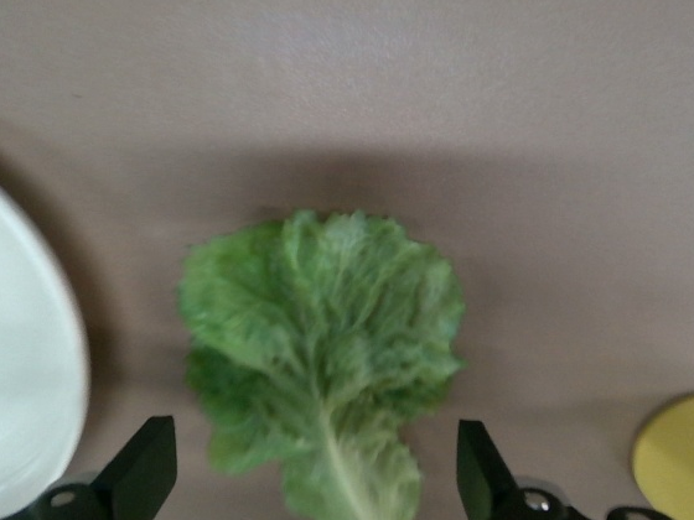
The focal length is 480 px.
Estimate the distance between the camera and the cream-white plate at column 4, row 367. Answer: approximately 8.3 inches
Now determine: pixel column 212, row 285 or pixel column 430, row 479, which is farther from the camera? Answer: pixel column 430, row 479
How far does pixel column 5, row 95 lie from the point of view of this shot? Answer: approximately 7.2 inches
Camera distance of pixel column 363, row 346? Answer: approximately 7.6 inches
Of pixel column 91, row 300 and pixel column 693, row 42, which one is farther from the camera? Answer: pixel column 91, row 300
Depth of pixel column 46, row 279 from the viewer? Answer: approximately 7.2 inches
